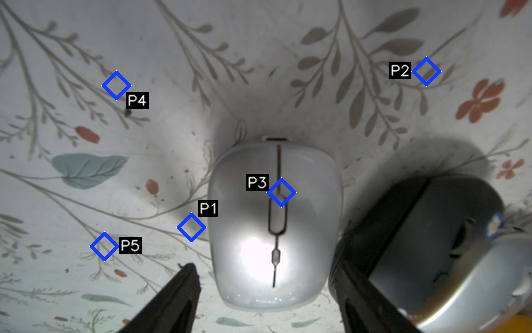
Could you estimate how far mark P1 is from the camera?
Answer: 3.9 in
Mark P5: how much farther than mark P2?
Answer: 1.3 in
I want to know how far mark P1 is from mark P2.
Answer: 4.8 in
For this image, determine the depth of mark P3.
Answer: 2.7 in
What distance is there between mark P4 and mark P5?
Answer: 3.4 in
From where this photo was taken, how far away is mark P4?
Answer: 2.6 in
